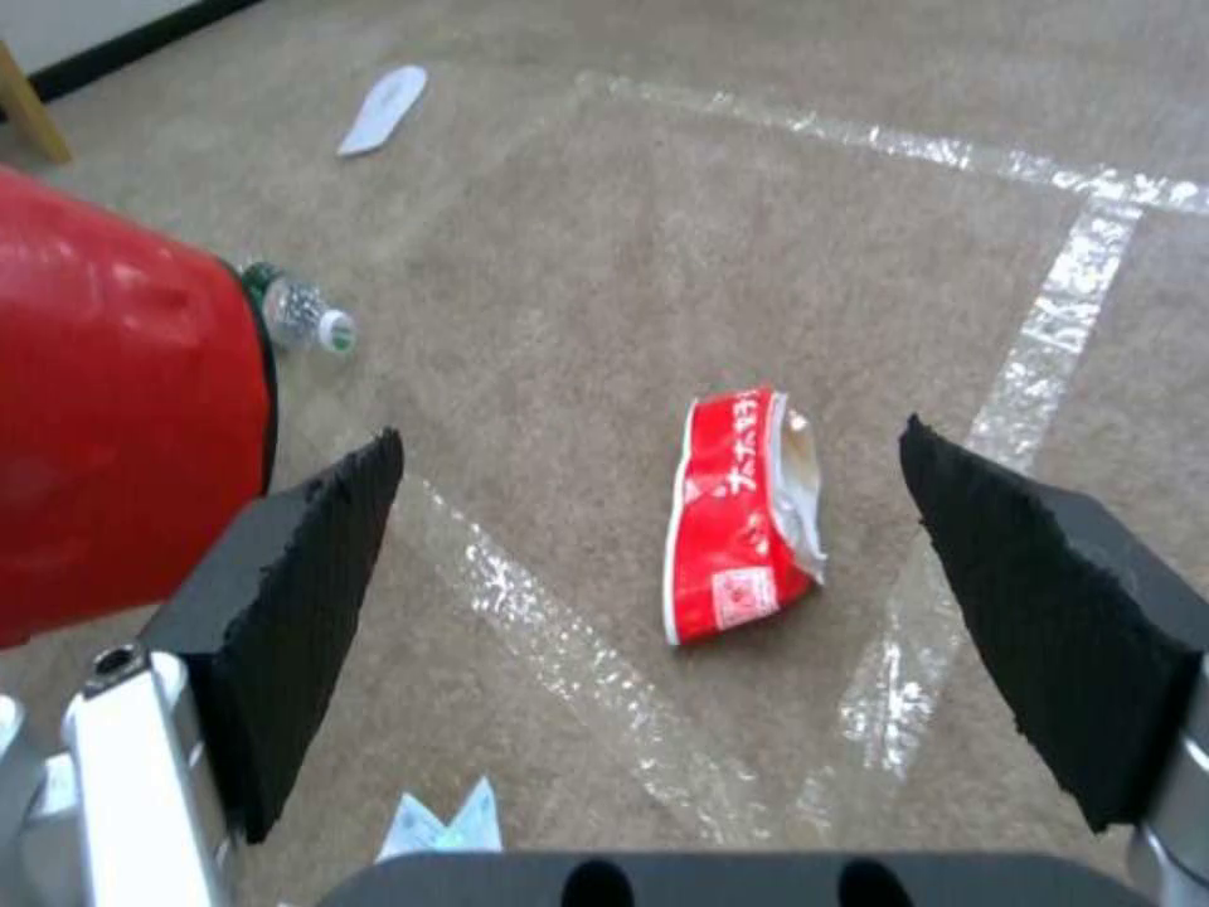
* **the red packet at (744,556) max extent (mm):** 144
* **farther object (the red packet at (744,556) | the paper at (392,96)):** paper
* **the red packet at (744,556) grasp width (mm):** 92
